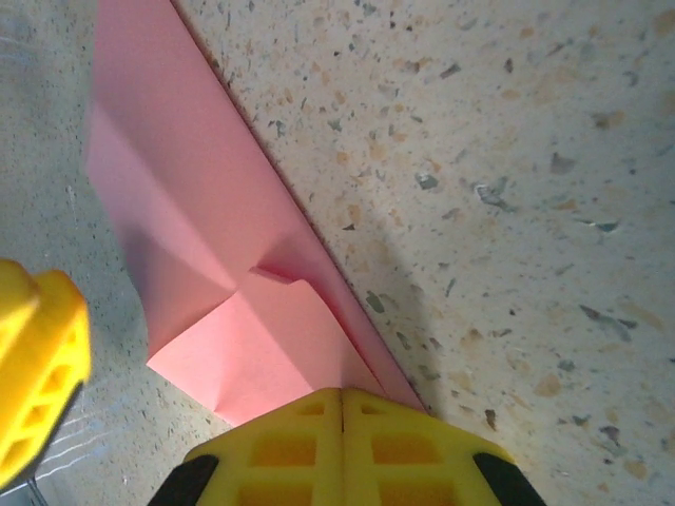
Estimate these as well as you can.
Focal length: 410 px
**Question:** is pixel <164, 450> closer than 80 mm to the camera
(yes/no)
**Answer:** no

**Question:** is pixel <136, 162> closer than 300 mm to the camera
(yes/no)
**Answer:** yes

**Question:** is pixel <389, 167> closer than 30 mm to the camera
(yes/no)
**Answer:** no

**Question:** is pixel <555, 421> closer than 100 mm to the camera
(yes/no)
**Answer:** yes

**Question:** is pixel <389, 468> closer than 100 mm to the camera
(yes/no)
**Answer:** yes

